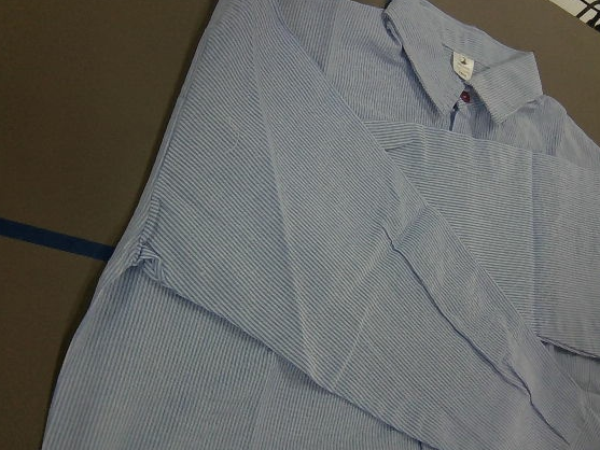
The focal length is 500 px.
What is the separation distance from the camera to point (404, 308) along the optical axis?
40.5cm

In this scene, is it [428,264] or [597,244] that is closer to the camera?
[428,264]

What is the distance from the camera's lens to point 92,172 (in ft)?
1.038

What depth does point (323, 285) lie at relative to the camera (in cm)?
37.4

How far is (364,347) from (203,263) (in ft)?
0.458

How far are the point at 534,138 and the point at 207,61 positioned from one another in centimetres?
34.4

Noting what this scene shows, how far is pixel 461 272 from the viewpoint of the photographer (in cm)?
43.7

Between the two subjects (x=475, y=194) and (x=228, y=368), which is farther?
(x=475, y=194)

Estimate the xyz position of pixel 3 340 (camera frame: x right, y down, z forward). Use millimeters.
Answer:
(-167, 66, 278)

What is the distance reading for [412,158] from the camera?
43.7cm

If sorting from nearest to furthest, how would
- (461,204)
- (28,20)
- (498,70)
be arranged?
(28,20) → (461,204) → (498,70)

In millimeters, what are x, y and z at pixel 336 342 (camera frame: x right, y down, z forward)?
(27, 87, 371)

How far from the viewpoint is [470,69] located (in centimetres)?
49.3

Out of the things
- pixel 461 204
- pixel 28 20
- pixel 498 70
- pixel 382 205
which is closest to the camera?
pixel 28 20

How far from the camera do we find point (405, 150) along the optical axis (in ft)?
1.431

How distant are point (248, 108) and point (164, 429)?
0.229 m

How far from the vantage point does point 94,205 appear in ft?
1.029

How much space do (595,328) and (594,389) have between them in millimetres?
57

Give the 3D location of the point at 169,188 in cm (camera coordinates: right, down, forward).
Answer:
(-8.8, -2.4, 33.6)

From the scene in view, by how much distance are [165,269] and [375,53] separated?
0.265m

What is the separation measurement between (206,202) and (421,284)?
0.624 ft

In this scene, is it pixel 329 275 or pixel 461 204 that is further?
pixel 461 204

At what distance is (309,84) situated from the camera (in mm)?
404
